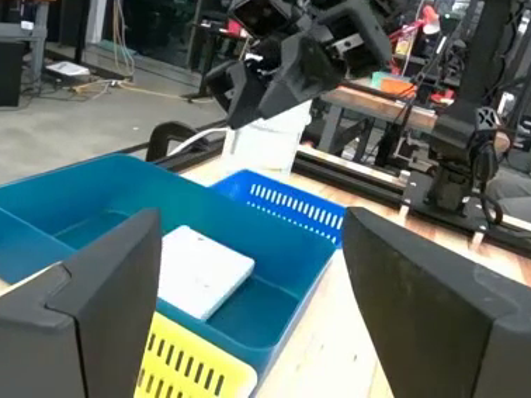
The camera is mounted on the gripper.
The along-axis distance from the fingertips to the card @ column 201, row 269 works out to 23.8 centimetres.
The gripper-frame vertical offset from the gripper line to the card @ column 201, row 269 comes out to 17.6 centimetres down.
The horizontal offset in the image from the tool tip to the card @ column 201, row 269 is 2.3 centimetres to the left.
